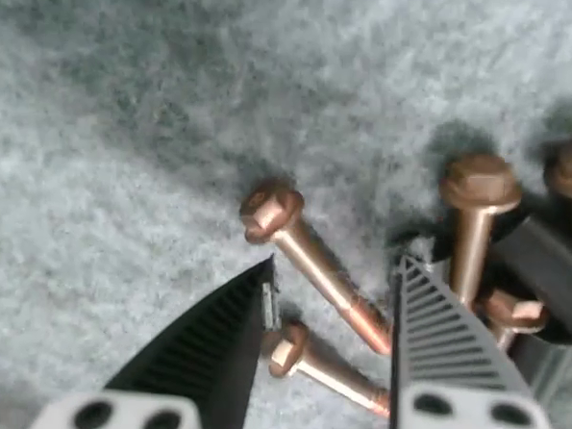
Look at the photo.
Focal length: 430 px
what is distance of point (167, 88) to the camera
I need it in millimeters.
117mm
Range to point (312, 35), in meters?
0.108m
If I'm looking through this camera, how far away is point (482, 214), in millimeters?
113mm
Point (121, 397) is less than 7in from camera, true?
yep
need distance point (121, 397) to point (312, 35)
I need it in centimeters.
9.0cm
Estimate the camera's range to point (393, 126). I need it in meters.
0.117m
